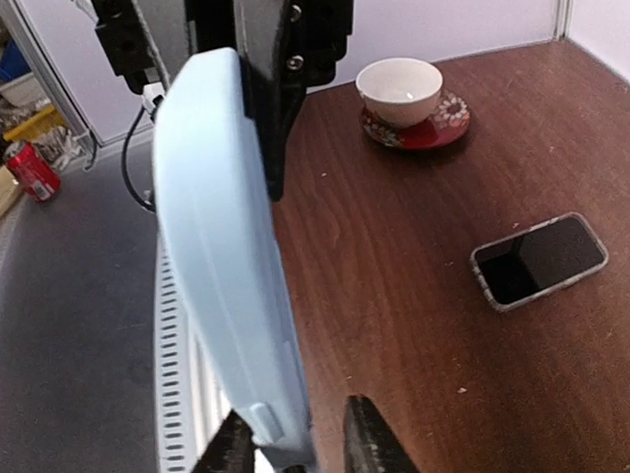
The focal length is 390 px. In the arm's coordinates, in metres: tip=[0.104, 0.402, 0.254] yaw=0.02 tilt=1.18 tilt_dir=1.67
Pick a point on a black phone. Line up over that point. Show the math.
Black phone: at (543, 259)
Where the gripper would land: (303, 417)
Error right in the image ≈ 0.208 m
Error up in the image ≈ 0.172 m
Image right, in the arm's axes = (cos(yaw), sin(yaw)) = (cos(0.02), sin(0.02)) = (1.000, 0.020)
Image up, in the arm's axes = (-sin(yaw), cos(yaw)) = (-0.020, 1.000)
Move = error right · image right + error up · image up = 0.208 · (1.000, 0.020) + 0.172 · (-0.020, 1.000) = (0.205, 0.176) m
Target = tip + move = (0.104, 0.402) + (0.205, 0.176) = (0.309, 0.578) m
Distance to move = √(0.205² + 0.176²) = 0.270 m
Lined up to begin with (within 0.02 m)? 0.270 ≥ 0.02, so no
